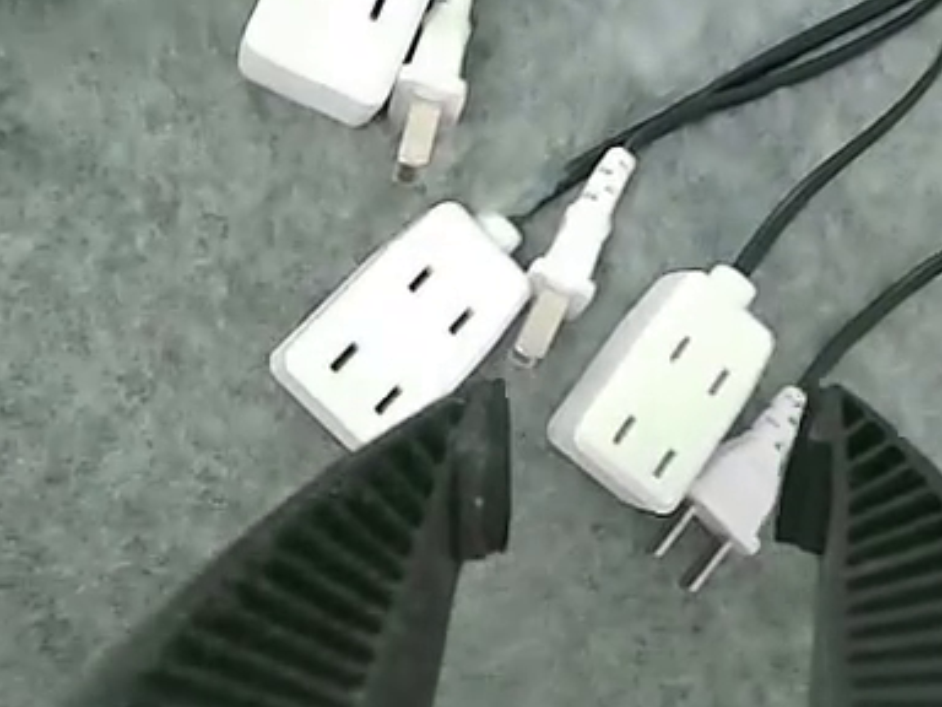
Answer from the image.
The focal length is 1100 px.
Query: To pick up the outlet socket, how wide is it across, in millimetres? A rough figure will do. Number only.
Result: 32
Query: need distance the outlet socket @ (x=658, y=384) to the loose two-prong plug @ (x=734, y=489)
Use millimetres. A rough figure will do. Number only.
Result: 33
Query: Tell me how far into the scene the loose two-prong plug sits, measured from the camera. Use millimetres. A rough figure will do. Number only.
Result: 246
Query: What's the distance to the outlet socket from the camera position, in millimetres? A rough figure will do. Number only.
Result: 234
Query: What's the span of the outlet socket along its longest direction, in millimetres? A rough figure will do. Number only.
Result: 56
